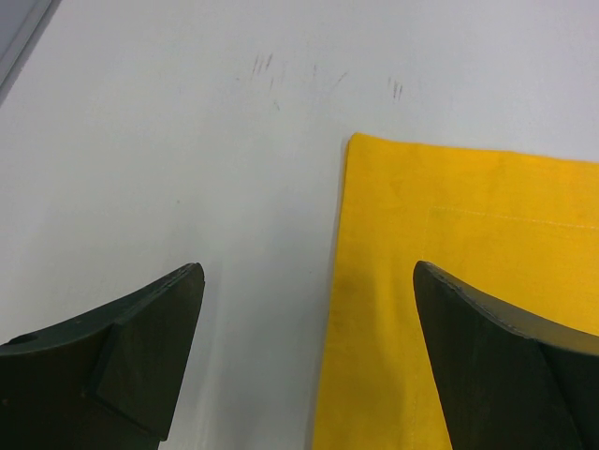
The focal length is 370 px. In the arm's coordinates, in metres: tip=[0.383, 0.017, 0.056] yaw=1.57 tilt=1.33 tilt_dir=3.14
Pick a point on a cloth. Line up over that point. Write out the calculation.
Cloth: at (506, 220)
Spot straight below the gripper: (306, 298)
Gap right in the picture ≈ 0.110 m
Gap up in the picture ≈ 0.042 m
Picture right, in the arm's axes = (cos(yaw), sin(yaw)) = (cos(1.57), sin(1.57)) = (0.001, 1.000)
Picture up, in the arm's axes = (-sin(yaw), cos(yaw)) = (-1.000, 0.001)
Move = gap right * picture right + gap up * picture up = 0.110 * (0.001, 1.000) + 0.042 * (-1.000, 0.001) = (-0.042, 0.110) m
New position = tip + move = (0.383, 0.017) + (-0.042, 0.110) = (0.341, 0.127) m
Length of the move = sqrt((-0.042)^2 + 0.110^2) = 0.118 m
Already lined up (within 0.02 m)? 0.118 >= 0.02, so no
